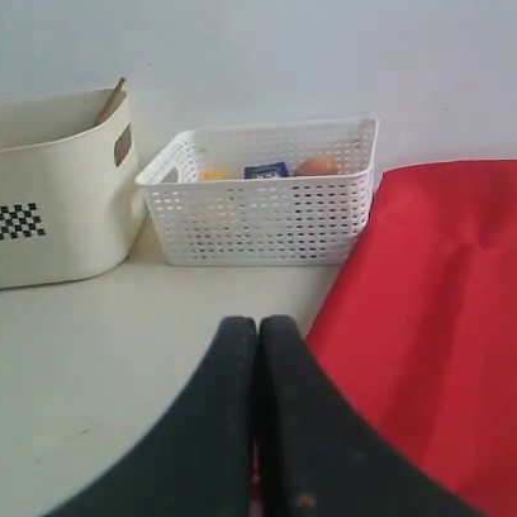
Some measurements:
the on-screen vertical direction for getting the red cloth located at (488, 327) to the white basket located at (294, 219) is up
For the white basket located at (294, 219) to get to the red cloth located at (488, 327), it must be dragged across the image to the right.
